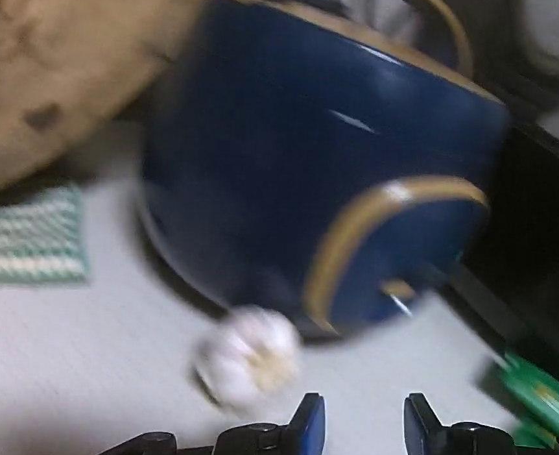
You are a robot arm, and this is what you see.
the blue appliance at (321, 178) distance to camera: 21.6 centimetres.
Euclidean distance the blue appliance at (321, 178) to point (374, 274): 5.9 centimetres.
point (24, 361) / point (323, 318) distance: 16.3 centimetres.
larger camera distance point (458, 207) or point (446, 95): Point (458, 207).
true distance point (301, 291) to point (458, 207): 9.3 centimetres.
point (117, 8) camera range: 27.2 centimetres.
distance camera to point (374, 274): 23.9 centimetres.
